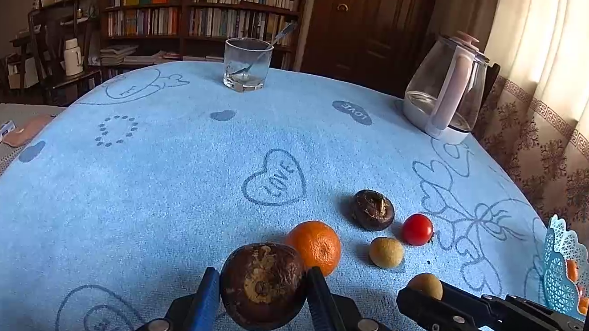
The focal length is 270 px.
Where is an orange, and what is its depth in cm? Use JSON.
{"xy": [314, 239], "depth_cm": 17.1}
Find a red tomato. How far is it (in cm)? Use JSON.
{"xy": [417, 228], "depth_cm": 21.2}
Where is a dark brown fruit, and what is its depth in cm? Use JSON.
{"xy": [262, 287], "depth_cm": 11.4}
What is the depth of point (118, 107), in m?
0.31
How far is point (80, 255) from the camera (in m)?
0.16
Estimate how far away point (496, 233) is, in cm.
25.0
